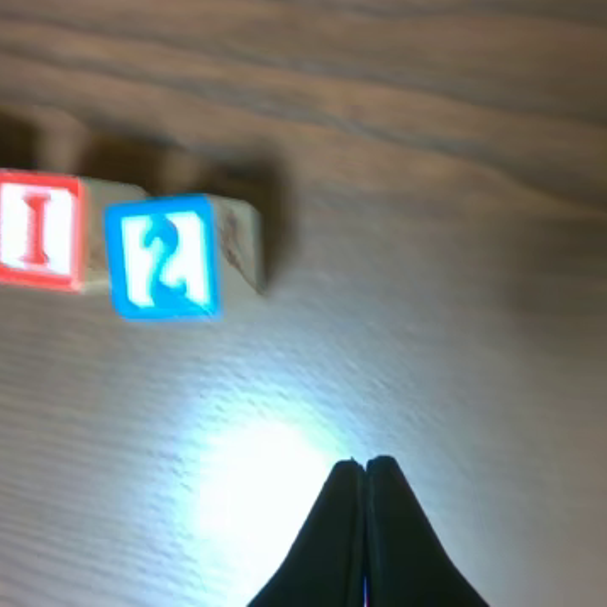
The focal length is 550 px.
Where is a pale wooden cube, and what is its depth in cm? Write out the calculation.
Position in the image: (44, 253)
Edge pixels: (54, 290), (67, 176)
Size in pixels = √((67 - 54)² + (290 - 176)²) = 115 px
Actual size ≈ 3.1 cm
Depth = focal length × actual size / size in pixels = 550 × 3.1 / 115 = 14.8 cm
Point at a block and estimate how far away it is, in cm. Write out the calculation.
Position in the image: (183, 250)
Edge pixels: (109, 257), (260, 257)
Size in pixels = 260 - 109 = 151 px
Actual size ≈ 4.1 cm
Depth = focal length × actual size / size in pixels = 550 × 4.1 / 151 = 14.9 cm
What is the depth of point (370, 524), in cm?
7.0
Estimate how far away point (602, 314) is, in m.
0.151
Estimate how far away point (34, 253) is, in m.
0.148
